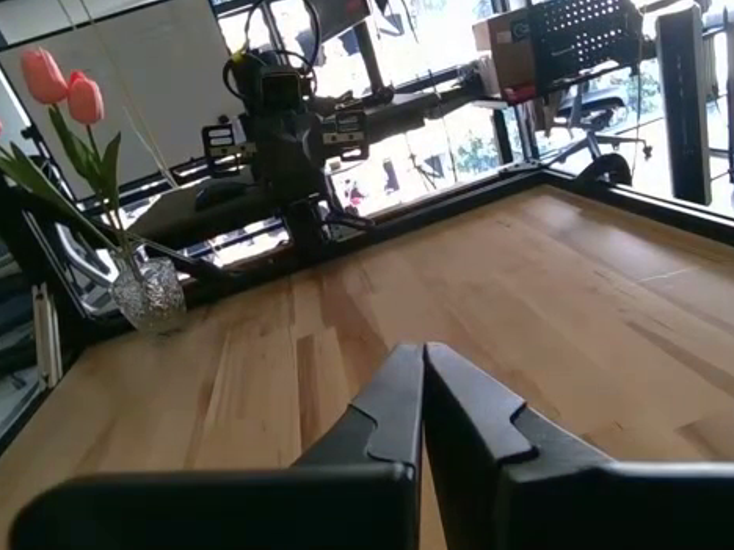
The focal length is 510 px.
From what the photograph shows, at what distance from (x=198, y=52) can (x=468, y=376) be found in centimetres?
335.9

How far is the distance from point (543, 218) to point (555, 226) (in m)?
0.037

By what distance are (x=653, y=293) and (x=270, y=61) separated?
1.653 ft

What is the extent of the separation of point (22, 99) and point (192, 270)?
3.020 metres

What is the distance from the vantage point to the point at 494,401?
2.96 inches

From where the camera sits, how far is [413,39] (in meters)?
3.690

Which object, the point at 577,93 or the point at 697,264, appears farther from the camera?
the point at 577,93

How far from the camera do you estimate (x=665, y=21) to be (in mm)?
2061

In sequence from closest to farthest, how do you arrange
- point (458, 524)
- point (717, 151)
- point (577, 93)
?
point (458, 524), point (717, 151), point (577, 93)

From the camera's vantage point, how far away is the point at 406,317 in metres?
0.521

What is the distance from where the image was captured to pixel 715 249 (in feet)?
1.469

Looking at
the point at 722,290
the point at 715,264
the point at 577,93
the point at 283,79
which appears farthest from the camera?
the point at 577,93

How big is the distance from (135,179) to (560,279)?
3.167m

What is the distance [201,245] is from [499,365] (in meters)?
0.909

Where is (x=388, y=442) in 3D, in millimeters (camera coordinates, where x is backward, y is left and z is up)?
(-63, -3, -21)

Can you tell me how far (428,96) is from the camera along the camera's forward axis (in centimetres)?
111.6

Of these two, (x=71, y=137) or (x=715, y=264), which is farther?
(x=71, y=137)

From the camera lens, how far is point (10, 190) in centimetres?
66.6

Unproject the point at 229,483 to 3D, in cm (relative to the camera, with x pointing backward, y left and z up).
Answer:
(-3.5, 0.9, -1.4)

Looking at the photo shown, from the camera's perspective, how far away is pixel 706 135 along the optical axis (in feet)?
7.148

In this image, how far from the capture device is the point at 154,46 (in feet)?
9.696

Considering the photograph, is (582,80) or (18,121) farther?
(18,121)

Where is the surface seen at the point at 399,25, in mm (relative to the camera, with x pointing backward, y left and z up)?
(-3639, -233, 1788)
